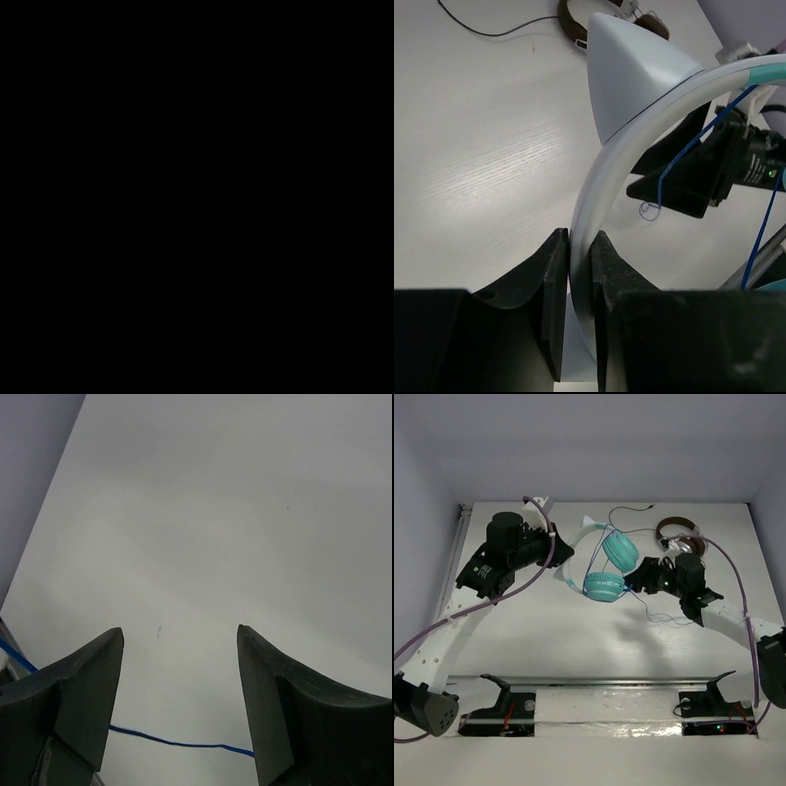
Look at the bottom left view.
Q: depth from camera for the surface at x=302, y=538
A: 0.275 m
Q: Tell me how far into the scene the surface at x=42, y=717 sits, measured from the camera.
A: 0.069 m
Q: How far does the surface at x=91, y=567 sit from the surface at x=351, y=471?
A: 0.353 m
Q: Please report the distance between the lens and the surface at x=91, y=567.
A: 0.470 m
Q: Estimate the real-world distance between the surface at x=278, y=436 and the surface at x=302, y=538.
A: 0.112 m
